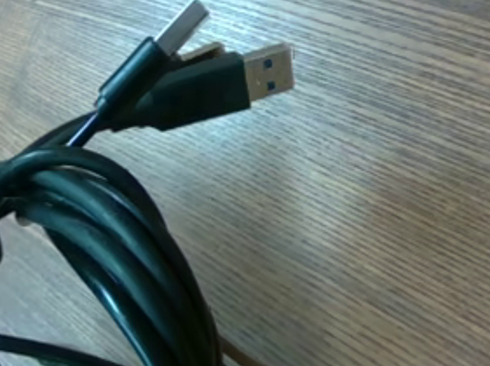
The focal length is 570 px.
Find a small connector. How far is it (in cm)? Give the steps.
Location: (211, 89)
Edge pixels: (135, 104), (292, 63)
Span in the image = sqrt((292 - 135)**2 + (104 - 63)**2) = 162 px
True span ~ 4.0 cm
Depth = focal length * true span / span in the image = 570 * 4.0 / 162 = 14.1 cm
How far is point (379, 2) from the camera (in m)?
0.202
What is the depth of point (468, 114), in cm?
18.2
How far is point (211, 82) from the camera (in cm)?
13.7
